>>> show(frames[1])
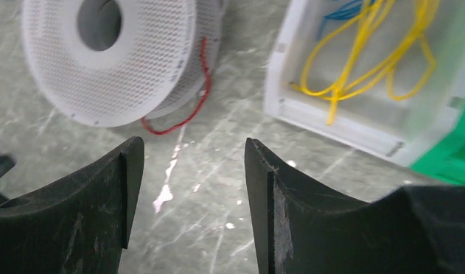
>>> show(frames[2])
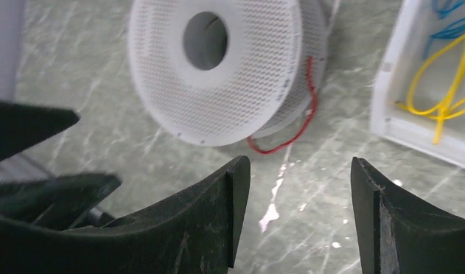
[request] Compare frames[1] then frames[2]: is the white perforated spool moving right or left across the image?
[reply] Right
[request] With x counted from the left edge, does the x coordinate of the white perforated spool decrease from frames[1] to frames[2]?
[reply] No
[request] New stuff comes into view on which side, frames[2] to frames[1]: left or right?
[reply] Right
